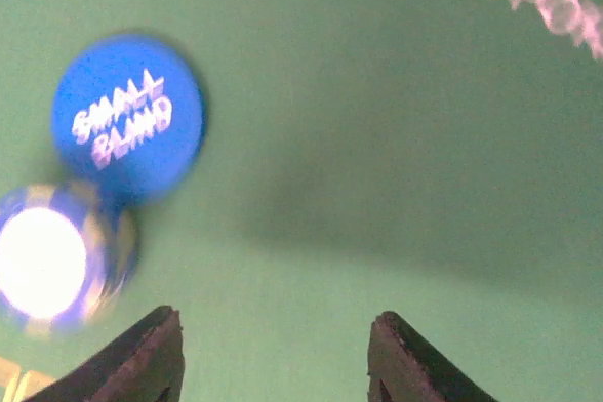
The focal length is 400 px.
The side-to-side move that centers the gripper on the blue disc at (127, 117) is 1.9 in to the left.
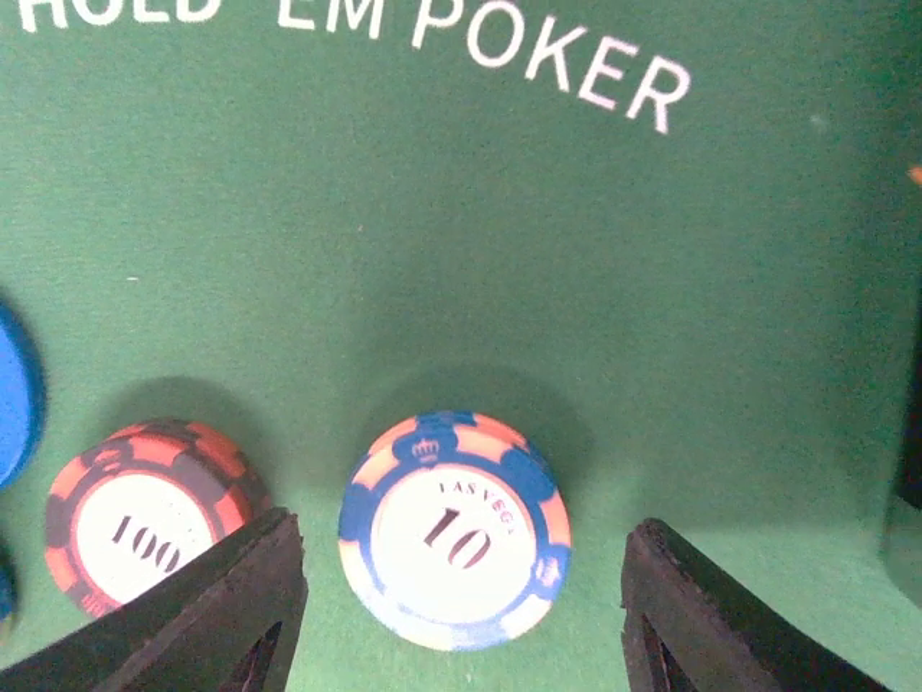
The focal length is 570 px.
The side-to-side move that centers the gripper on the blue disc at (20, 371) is 3.4 in to the left.
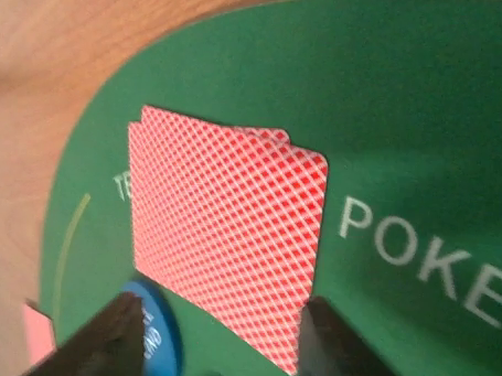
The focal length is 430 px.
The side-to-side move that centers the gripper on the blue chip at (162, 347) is 1.0 in to the left.
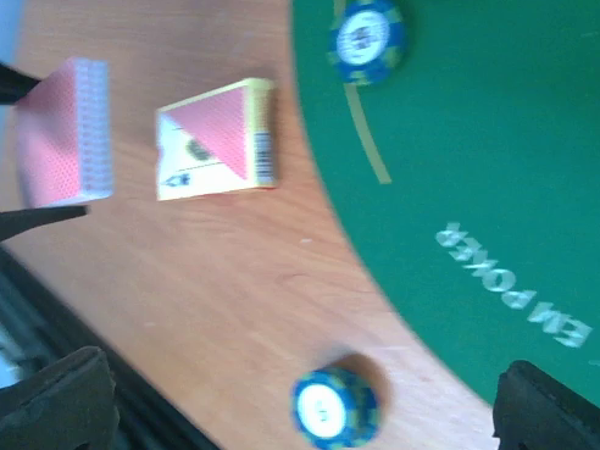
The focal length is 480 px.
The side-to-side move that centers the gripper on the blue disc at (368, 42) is 1.1 in to the right.
